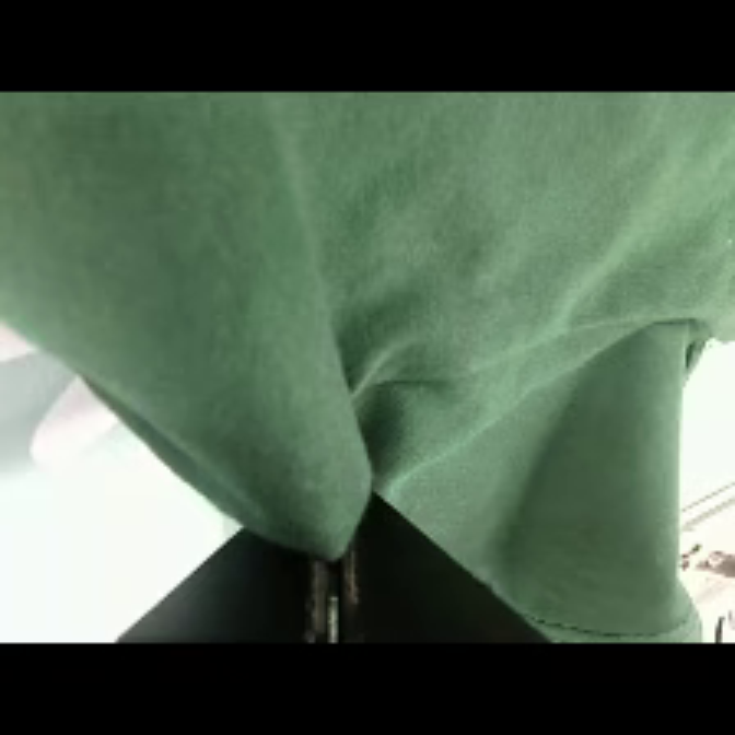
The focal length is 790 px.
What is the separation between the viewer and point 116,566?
0.541ft

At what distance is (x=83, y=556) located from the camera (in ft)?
0.520

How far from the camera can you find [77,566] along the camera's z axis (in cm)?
15.9

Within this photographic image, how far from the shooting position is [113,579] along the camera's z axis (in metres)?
0.167

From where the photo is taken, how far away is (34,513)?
14.4 centimetres
